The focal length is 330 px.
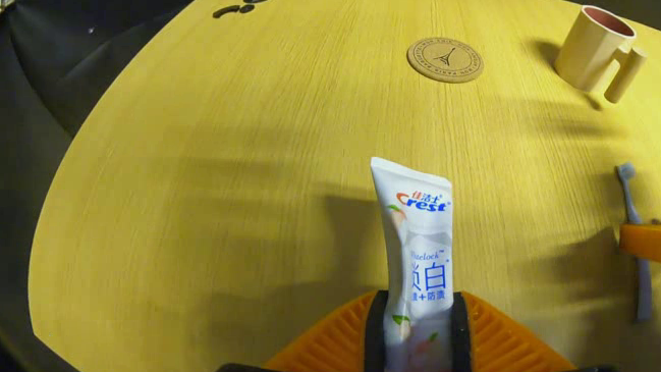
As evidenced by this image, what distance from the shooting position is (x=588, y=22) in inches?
9.26

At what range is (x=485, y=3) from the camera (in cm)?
40.7

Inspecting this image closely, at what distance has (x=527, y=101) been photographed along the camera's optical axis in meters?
0.287

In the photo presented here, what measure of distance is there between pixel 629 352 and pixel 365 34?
1.549 ft

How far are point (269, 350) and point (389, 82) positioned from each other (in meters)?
0.289

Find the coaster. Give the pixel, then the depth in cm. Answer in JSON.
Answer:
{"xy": [445, 59], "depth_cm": 32.7}

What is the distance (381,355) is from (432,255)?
0.055 m

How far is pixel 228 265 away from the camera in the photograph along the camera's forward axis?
0.220 meters

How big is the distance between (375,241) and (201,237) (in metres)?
0.130

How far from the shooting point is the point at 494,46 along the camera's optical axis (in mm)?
342

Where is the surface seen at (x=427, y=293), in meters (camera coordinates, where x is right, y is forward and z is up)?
(0.037, 0.123, -0.050)

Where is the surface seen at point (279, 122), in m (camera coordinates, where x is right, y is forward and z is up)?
(-0.048, 0.290, 0.063)

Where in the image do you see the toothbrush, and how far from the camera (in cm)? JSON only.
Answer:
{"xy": [644, 295], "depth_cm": 15.6}

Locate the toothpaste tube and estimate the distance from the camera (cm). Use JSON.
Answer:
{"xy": [418, 261], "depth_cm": 12.9}

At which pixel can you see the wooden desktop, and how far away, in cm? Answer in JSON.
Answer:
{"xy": [230, 190], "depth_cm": 25.4}

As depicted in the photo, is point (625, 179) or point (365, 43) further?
point (365, 43)

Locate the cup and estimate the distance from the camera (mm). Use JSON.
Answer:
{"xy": [599, 53], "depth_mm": 246}

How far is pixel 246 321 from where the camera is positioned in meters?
0.198

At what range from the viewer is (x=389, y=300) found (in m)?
0.127

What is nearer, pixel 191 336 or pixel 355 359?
pixel 355 359

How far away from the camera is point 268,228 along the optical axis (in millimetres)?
235

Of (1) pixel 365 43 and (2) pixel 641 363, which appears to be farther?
(1) pixel 365 43
